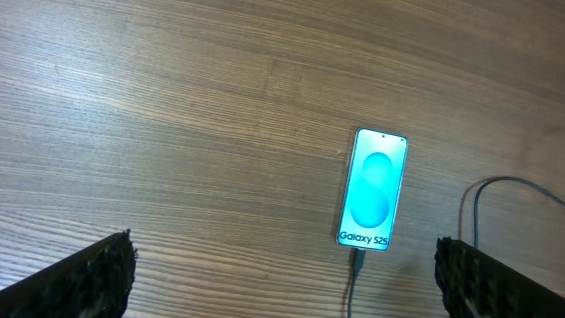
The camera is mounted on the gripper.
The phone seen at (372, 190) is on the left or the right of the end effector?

right

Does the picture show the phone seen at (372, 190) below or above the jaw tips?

above

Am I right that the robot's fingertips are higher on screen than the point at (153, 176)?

no

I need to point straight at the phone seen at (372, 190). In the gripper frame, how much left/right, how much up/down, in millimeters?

right 100, down 161

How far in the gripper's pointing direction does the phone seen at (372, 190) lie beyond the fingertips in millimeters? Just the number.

261

